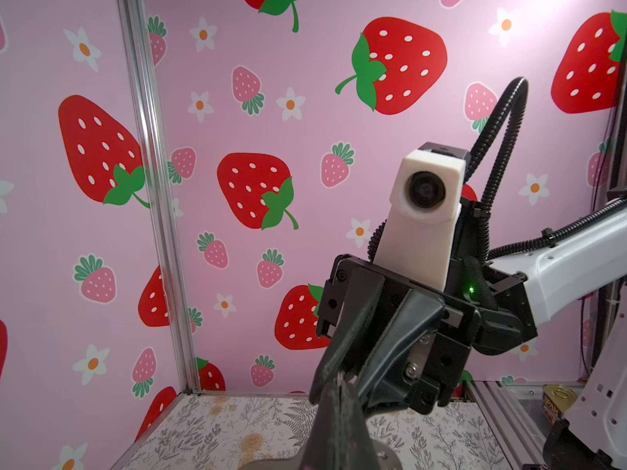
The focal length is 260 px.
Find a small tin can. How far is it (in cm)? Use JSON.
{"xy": [560, 396], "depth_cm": 54.1}
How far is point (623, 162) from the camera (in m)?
0.536
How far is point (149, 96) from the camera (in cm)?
59.9
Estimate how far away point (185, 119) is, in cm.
61.7
